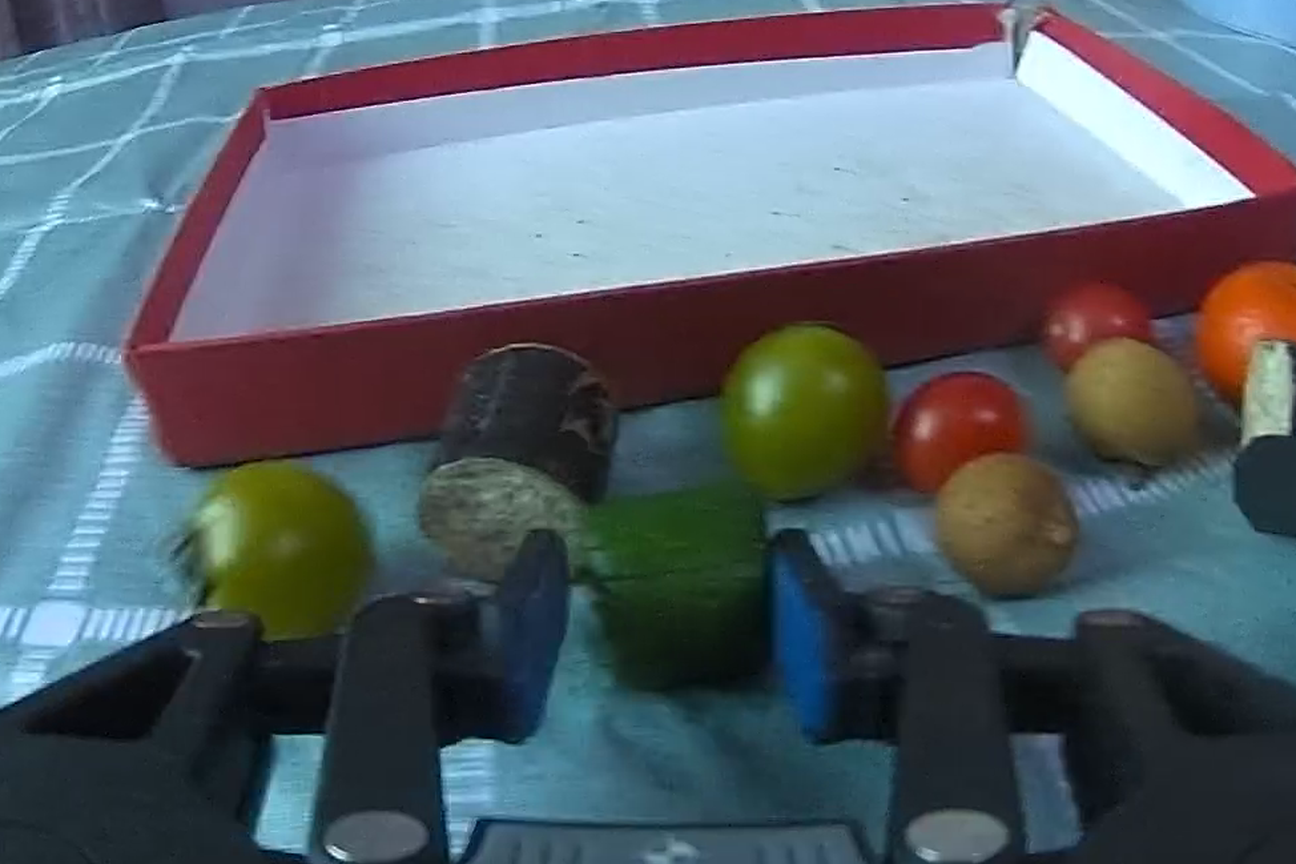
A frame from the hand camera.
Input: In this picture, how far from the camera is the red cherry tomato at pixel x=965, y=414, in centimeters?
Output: The depth is 18.8 centimeters.
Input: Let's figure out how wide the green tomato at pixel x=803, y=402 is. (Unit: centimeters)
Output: 3.2 centimeters
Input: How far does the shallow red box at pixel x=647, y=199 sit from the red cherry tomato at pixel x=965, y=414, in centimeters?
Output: Roughly 15.8 centimeters.
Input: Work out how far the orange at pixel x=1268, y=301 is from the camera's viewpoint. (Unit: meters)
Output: 0.200 meters from the camera.
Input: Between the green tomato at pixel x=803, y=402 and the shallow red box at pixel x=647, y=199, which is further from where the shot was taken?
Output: The shallow red box is further away.
